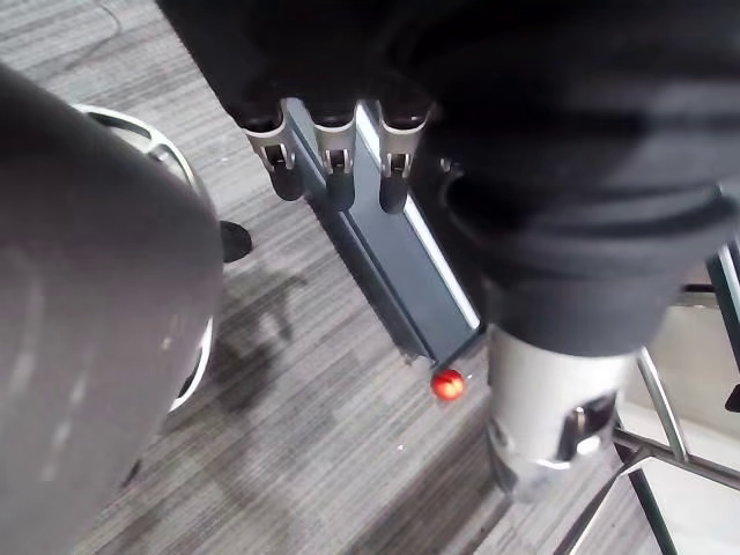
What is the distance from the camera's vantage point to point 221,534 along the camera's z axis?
22.54 inches

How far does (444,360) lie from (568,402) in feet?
1.573

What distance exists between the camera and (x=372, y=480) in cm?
66.6

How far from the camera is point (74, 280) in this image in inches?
3.27

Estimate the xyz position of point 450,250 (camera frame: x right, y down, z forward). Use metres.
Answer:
(0.111, -0.059, 0.562)

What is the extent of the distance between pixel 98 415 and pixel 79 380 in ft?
0.042

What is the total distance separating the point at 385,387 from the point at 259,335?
0.839ft

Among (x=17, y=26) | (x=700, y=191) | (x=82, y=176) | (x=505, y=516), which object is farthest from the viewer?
(x=505, y=516)

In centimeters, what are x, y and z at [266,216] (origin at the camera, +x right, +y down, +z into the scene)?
(-19.8, -12.2, 60.7)

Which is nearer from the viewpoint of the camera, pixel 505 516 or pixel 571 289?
pixel 571 289

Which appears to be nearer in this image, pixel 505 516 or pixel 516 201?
pixel 516 201

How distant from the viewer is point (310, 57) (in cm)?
7.7

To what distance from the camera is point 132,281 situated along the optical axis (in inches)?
3.91

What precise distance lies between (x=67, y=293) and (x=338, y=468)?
2.139ft

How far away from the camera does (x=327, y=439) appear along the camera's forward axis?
63.8cm

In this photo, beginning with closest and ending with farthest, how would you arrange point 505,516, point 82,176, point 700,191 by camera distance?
1. point 700,191
2. point 82,176
3. point 505,516

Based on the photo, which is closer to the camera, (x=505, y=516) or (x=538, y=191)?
(x=538, y=191)

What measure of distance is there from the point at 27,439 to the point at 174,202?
0.083 m

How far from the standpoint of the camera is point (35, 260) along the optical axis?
7.5 centimetres

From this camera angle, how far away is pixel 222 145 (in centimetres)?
58.1

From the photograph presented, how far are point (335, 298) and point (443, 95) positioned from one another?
594 millimetres

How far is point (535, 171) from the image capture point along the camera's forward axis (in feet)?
0.213

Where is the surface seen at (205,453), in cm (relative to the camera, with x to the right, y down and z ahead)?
(-28.4, 26.9, 56.8)
